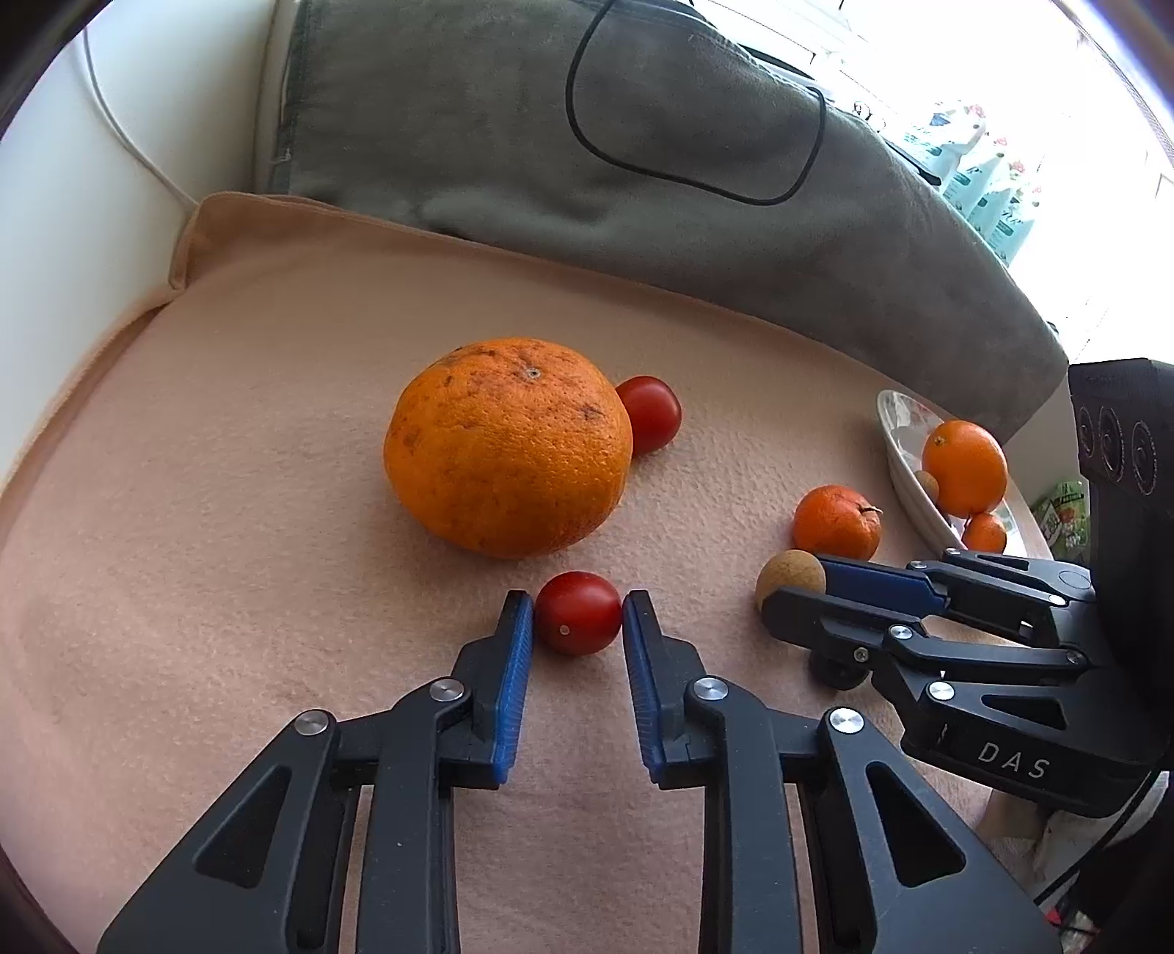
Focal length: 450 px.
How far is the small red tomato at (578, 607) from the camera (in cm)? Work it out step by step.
True size ≈ 2.3 cm
Edges: (578, 571), (578, 656)
Size in pixels = 656 - 571 = 85 px
Depth = focal length · true size / size in pixels = 450 · 2.3 / 85 = 12.2 cm
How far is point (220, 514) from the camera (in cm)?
11.0
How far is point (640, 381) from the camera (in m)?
0.18
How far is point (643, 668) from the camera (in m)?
0.09
